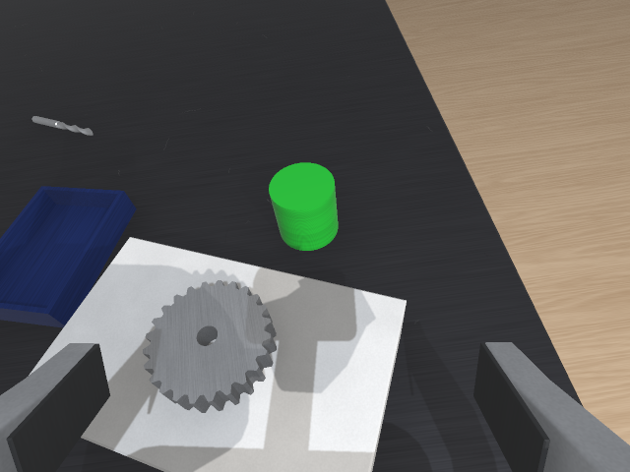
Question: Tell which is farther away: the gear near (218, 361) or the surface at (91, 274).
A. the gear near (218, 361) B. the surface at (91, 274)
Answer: B

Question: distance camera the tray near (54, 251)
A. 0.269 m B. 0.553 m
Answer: A

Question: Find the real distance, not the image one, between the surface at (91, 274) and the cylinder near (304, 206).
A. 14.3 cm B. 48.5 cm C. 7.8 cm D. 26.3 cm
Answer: A

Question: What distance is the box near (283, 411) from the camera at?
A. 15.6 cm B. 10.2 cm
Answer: A

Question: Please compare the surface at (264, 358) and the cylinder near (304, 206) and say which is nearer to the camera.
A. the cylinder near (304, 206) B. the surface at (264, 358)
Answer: B

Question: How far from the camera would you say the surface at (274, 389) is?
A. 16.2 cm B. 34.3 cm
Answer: A

